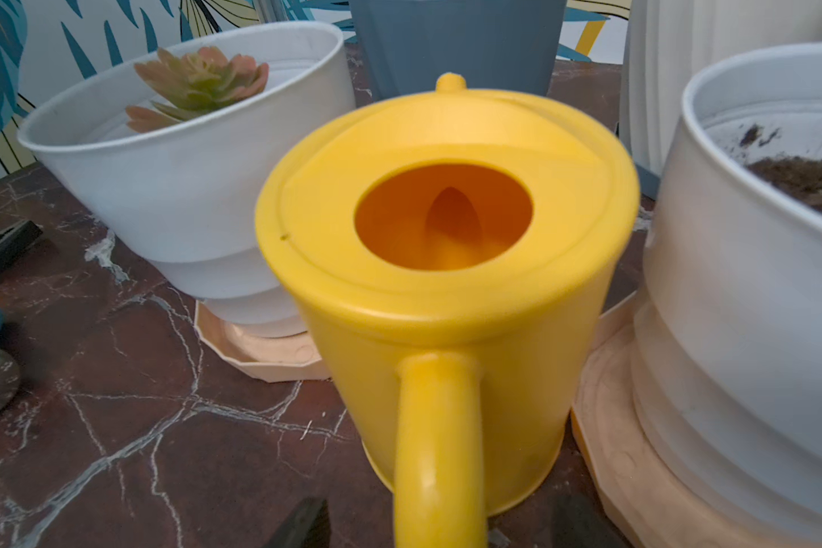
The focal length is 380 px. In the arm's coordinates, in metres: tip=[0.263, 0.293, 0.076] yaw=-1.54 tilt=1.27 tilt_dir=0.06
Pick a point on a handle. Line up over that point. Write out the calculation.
Handle: at (436, 490)
Going straight down, the gripper lands at: (440, 514)
Gap right in the image ≈ 0.003 m
Gap up in the image ≈ -0.010 m, ignoring height (the point only appears above the landing spot because of the viewpoint)
Image right, in the arm's axes = (cos(yaw), sin(yaw)) = (cos(-1.54), sin(-1.54)) = (0.031, -1.000)
Image up, in the arm's axes = (-sin(yaw), cos(yaw)) = (1.000, 0.031)
Move = gap right * image right + gap up * image up = 0.003 * (0.031, -1.000) + (-0.010) * (1.000, 0.031) = (-0.010, -0.003) m
New position = tip + move = (0.263, 0.293) + (-0.010, -0.003) = (0.253, 0.290) m
Length of the move = sqrt((-0.010)^2 + (-0.003)^2) = 0.010 m
Lined up before the move (within 0.02 m)? 0.010 < 0.02, so yes
